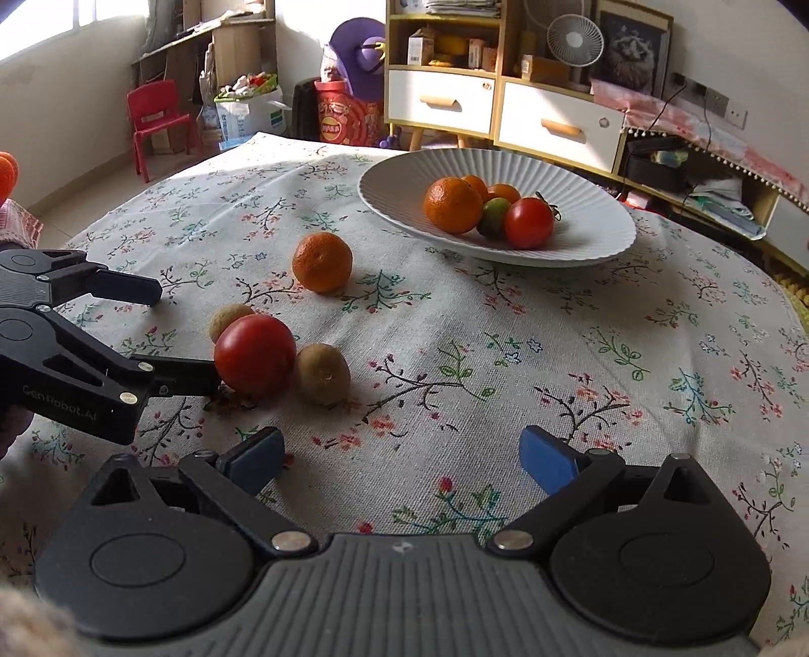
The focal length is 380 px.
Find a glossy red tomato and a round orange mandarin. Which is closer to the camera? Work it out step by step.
Glossy red tomato: pixel (255, 355), depth ≈ 14.9 cm
Round orange mandarin: pixel (322, 262), depth ≈ 20.6 cm
Comparison: 14.9 < 20.6
Answer: glossy red tomato
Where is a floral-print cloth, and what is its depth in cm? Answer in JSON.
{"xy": [505, 354], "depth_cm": 18.2}
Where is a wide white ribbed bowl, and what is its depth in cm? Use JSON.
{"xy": [597, 201], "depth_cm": 26.2}
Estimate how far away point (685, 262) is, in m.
0.262
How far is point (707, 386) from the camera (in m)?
0.158
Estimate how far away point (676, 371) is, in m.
0.169
